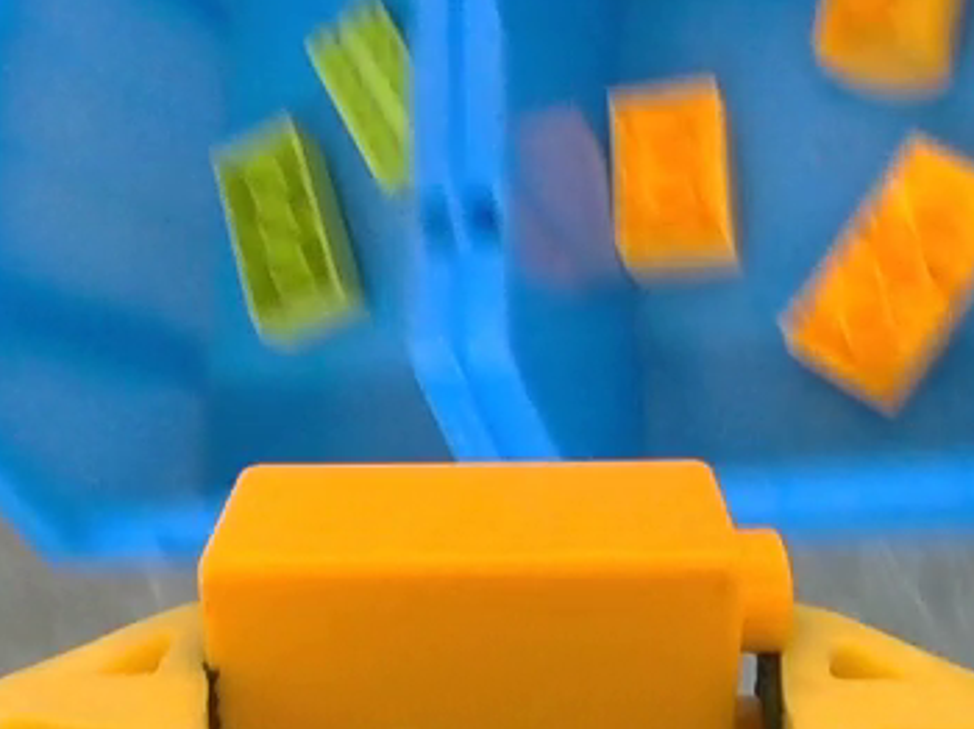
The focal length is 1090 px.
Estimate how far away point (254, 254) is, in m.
0.353
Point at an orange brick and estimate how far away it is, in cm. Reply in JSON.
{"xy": [903, 274], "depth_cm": 28.2}
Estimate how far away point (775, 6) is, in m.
0.339
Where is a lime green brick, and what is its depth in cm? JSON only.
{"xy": [290, 237], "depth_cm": 35.2}
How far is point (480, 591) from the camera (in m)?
0.076
